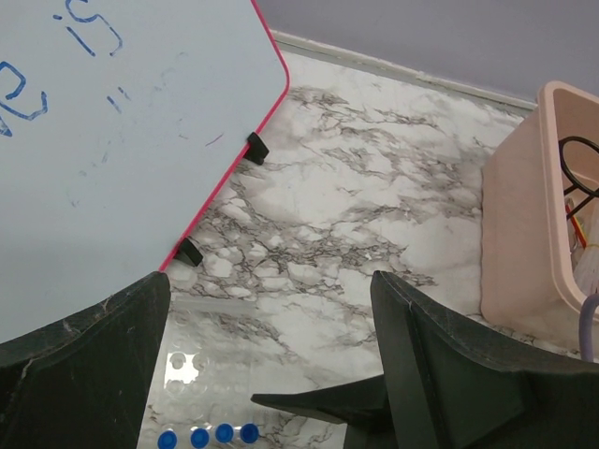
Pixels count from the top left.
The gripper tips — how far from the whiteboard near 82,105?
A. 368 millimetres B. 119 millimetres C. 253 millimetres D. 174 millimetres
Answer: C. 253 millimetres
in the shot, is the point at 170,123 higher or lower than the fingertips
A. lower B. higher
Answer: B. higher
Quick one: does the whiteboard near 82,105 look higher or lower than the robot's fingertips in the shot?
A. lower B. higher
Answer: B. higher
